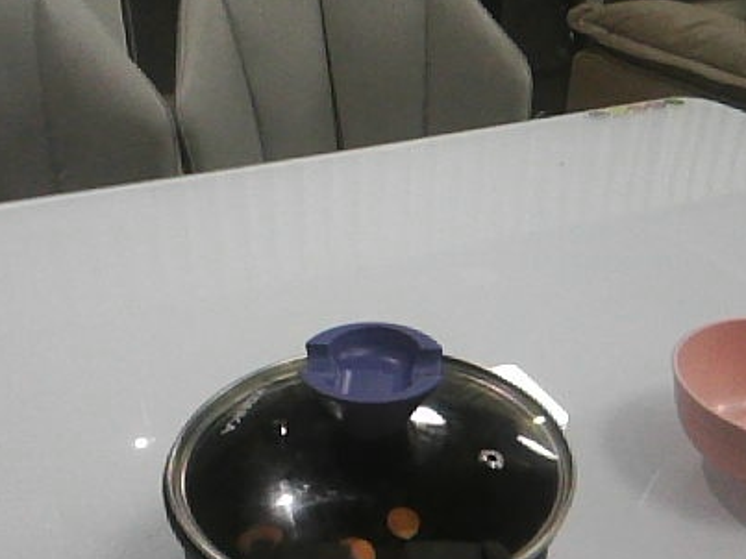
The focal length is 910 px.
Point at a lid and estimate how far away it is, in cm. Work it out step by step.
Pixel: (491, 443)
Opposite edges: (171, 456), (569, 456)
Size in pixels = 569 - 171 = 398 px
Physical size ≈ 17.3 cm
Depth = focal length · physical size / size in pixels = 910 · 17.3 / 398 = 39.6 cm
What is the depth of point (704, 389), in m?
0.532
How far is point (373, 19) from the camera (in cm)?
120.1
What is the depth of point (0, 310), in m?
0.685
